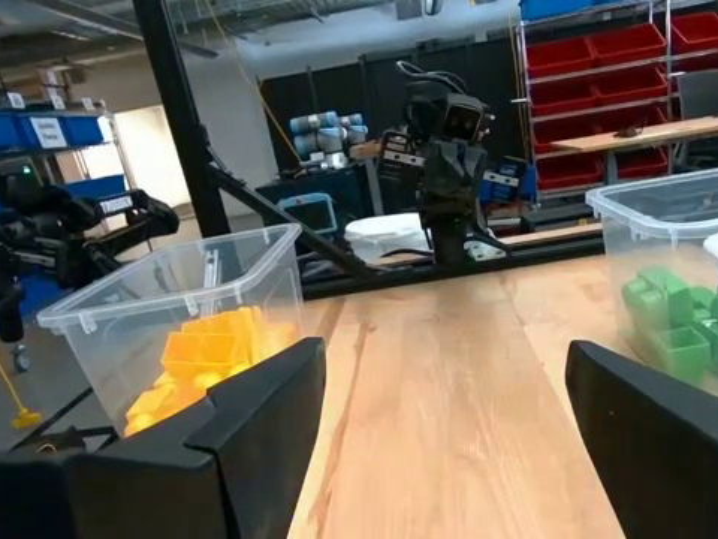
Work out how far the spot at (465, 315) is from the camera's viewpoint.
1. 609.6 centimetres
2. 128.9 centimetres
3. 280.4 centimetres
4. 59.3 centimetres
4
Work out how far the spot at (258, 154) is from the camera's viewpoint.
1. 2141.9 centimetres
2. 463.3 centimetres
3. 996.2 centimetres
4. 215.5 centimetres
2
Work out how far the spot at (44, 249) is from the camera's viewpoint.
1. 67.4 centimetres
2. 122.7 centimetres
1
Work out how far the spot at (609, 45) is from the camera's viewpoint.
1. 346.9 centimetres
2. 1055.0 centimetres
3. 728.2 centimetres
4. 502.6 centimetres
1
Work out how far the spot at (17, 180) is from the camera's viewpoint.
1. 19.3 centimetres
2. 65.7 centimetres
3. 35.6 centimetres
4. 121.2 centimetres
2
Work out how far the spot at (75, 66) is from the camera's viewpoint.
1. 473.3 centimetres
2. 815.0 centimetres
1
